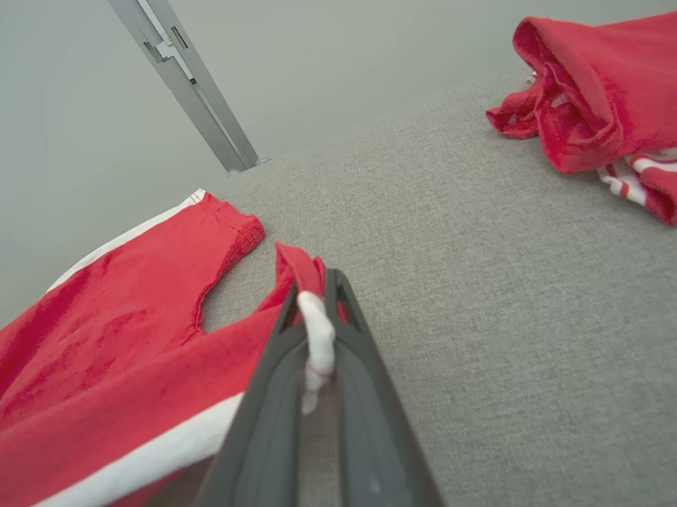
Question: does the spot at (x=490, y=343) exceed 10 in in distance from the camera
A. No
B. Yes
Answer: A

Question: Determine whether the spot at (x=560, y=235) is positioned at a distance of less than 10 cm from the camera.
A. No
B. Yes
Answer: A

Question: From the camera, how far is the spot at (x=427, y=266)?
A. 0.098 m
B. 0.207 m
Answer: B

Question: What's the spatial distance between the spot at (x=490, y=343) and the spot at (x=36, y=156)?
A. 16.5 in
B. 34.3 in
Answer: B

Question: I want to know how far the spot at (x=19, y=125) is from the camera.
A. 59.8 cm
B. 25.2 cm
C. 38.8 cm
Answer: A

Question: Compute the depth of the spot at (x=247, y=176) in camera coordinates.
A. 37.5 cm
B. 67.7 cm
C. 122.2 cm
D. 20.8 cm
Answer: A

